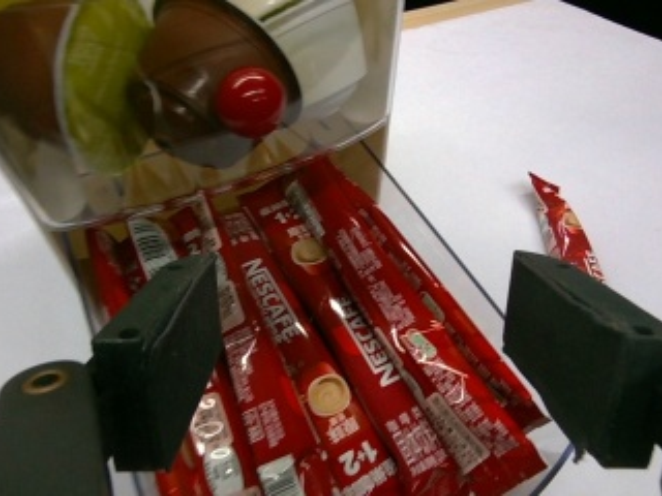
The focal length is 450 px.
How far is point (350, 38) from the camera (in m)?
0.142
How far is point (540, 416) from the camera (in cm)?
14.0
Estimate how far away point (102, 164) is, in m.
0.131
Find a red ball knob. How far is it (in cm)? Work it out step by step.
Pixel: (251, 96)
Edges: (243, 136), (257, 69)
Size in pixels = √((257 − 243)² + (136 − 69)²) = 68 px
True size ≈ 1.6 cm
Depth = focal length × true size ÷ size in pixels = 450 × 1.6 ÷ 68 = 10.6 cm
